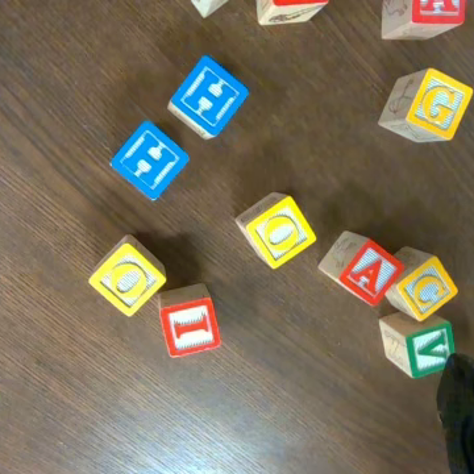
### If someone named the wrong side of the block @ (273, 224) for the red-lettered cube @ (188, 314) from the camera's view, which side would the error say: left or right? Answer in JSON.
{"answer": "right"}

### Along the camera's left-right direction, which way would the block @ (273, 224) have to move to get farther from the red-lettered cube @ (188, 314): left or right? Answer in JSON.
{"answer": "right"}

